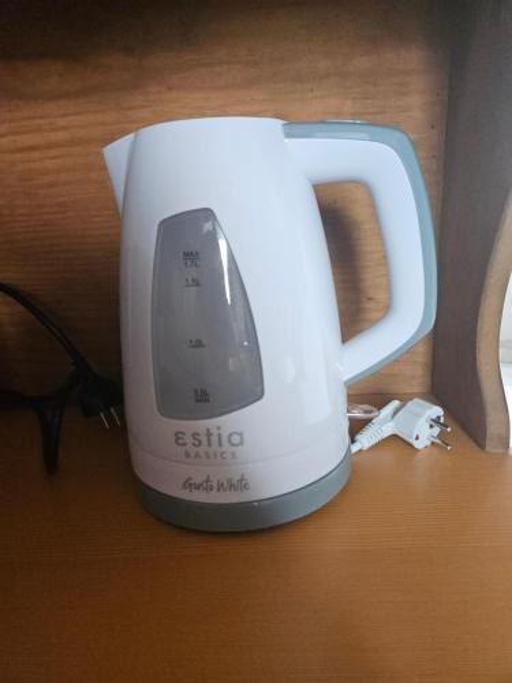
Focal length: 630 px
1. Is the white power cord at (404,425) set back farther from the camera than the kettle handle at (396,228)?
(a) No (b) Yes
(b)
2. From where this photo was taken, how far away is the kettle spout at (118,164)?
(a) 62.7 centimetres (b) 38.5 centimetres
(b)
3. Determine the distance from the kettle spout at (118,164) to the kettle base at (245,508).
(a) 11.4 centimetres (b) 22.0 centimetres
(b)
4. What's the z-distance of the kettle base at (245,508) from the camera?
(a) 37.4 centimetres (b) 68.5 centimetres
(a)
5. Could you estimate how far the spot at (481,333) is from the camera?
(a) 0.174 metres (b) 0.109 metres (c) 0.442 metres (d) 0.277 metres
(c)
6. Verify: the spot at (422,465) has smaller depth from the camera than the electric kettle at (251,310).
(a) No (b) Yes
(a)
